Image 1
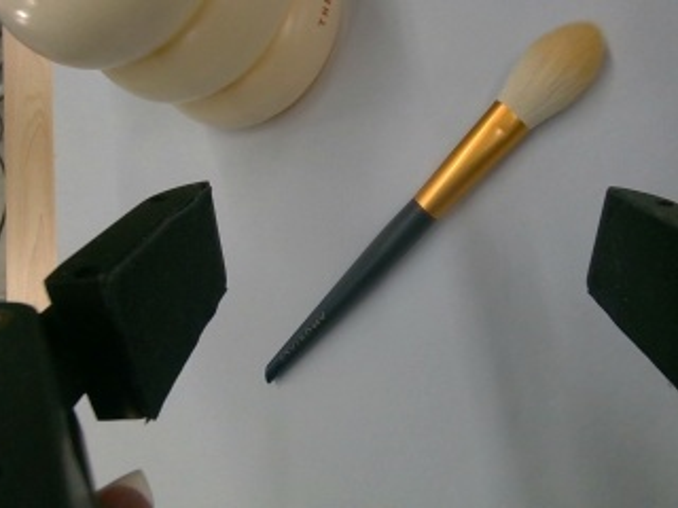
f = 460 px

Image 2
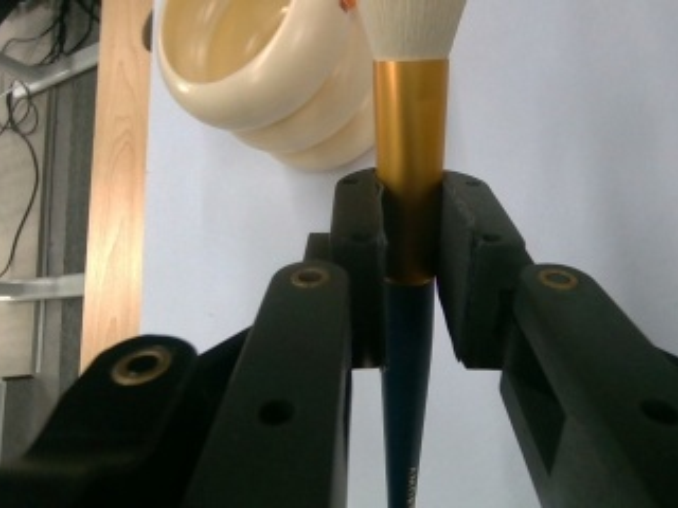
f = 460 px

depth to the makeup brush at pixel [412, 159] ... 97mm.
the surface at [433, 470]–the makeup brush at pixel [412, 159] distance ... 187mm.
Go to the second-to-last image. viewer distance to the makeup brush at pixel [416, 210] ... 171mm.
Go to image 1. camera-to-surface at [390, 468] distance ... 177mm.
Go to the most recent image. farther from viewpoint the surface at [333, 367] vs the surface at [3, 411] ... The surface at [3, 411].
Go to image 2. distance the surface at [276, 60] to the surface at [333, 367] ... 162mm.
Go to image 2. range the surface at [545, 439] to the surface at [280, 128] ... 188mm.
